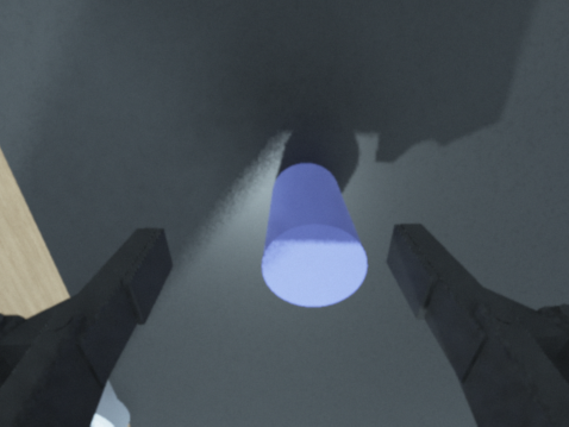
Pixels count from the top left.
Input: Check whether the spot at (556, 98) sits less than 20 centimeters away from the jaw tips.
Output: yes
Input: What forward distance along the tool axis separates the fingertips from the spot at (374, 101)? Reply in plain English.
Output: 6.0 centimeters or so.
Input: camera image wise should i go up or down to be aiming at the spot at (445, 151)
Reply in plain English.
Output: Up, as the camera sees it.
